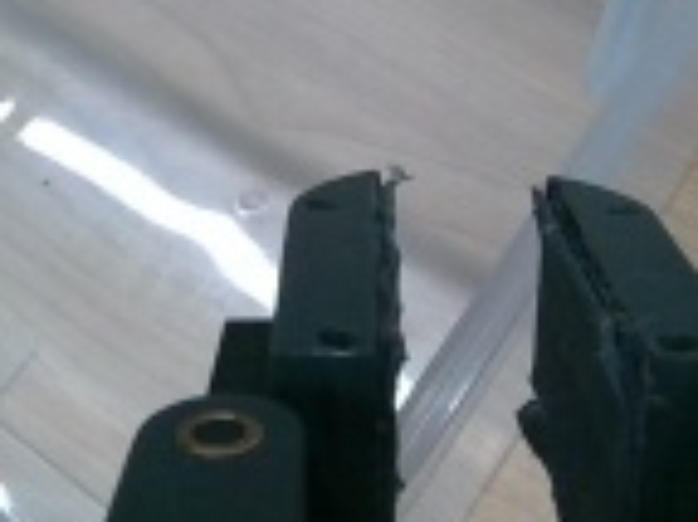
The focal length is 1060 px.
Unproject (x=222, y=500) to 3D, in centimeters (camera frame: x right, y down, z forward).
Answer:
(-0.8, 1.4, 6.6)

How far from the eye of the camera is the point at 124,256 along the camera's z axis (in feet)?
0.757

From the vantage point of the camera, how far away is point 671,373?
0.245ft

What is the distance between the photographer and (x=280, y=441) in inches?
2.82

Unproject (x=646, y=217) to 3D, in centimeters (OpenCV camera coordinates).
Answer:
(2.8, -0.4, 9.7)

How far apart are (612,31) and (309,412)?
0.181 m

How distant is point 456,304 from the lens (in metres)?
0.216

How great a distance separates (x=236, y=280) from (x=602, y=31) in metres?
0.099

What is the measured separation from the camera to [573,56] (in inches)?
9.28

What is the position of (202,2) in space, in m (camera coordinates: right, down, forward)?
(-0.035, -0.063, 0.255)

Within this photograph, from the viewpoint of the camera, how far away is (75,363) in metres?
0.223

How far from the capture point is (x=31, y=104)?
250mm

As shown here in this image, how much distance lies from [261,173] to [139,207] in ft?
0.092

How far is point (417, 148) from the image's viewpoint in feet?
0.759

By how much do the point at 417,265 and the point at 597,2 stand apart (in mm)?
77

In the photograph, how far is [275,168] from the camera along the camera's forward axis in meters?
0.234
